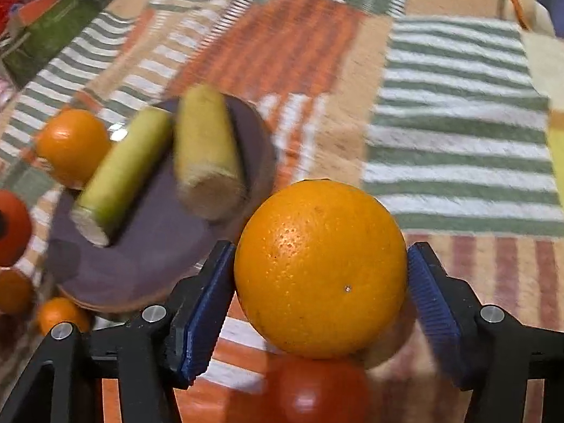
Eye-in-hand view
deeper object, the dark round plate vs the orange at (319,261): dark round plate
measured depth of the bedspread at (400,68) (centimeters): 24.9
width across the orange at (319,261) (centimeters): 5.7
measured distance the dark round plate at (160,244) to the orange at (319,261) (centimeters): 13.5
